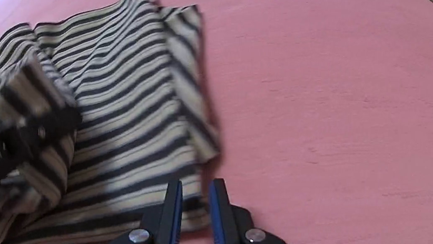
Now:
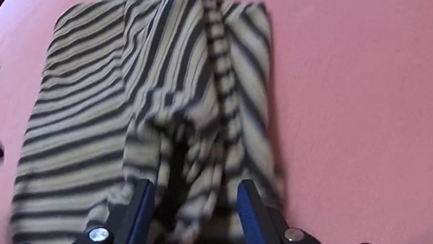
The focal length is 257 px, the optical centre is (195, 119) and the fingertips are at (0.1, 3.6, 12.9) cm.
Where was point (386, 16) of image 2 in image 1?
[304, 6]
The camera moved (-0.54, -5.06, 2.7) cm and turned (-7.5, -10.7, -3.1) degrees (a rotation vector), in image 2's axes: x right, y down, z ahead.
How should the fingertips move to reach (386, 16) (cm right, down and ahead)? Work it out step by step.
In image 1: (304, 6)
Lens distortion: too large to triangulate
Depth by eye ≈ 16.2 cm
Right of the camera ≈ 16.4 cm
Down from the camera ≈ -8.9 cm
Offset = (right, down, depth) − fingertips = (16.4, -8.9, 16.2) − (0.1, 3.6, 12.9) = (16.3, -12.5, 3.3) cm
Between the fingers? no
